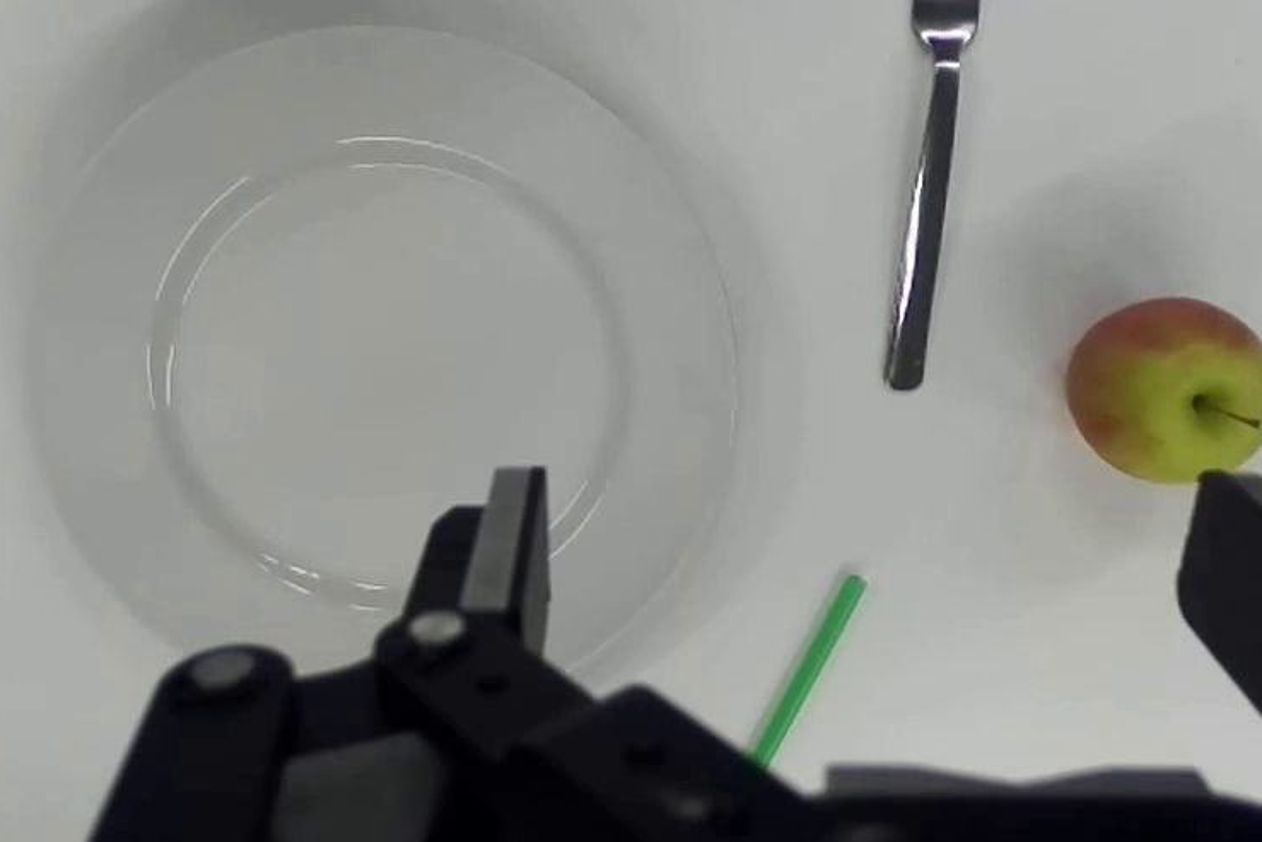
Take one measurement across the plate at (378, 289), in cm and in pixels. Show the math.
Physical size ≈ 25.2 cm
Edge pixels: (29, 357), (732, 338)
Size in the image = √((732 − 29)² + (357 − 338)²) = 703 px
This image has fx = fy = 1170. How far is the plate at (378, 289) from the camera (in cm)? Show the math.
Depth = focal length × physical size ÷ size in the image = 1170 × 25.2 ÷ 703 = 41.9 cm
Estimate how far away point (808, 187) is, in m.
0.45
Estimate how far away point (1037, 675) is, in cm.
48.9
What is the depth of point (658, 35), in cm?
43.3
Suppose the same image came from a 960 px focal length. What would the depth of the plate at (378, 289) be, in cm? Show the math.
Depth = focal length × physical size ÷ size in the image = 960 × 25.2 ÷ 703 = 34.4 cm
